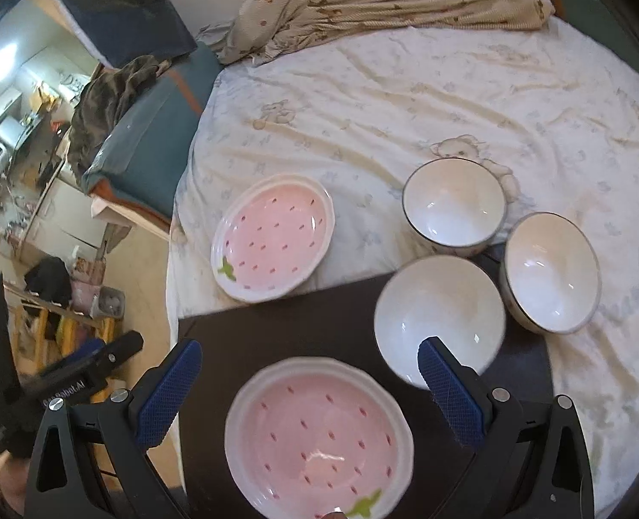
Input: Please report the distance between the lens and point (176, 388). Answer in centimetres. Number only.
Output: 7.8
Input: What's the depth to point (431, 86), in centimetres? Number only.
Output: 35.0
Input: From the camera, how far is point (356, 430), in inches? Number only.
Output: 8.3
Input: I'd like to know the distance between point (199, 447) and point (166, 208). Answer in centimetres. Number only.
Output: 45.4
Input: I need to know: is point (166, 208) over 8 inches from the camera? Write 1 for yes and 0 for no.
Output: 1
